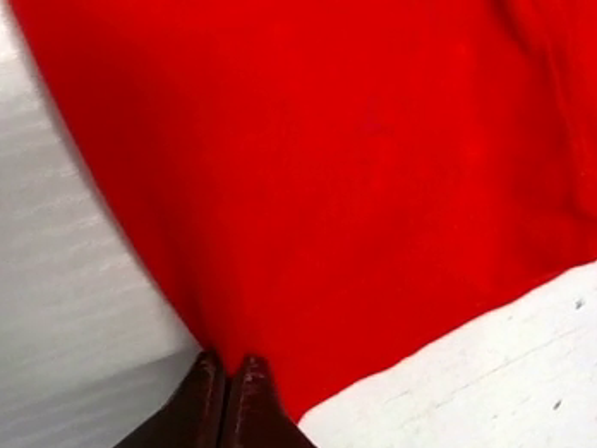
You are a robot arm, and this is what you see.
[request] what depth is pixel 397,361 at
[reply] around 17.2 cm
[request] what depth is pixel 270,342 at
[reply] around 14.8 cm
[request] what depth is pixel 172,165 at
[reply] around 12.8 cm
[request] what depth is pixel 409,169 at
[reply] around 15.7 cm
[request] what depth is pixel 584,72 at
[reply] around 17.5 cm
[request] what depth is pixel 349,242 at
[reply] around 15.2 cm
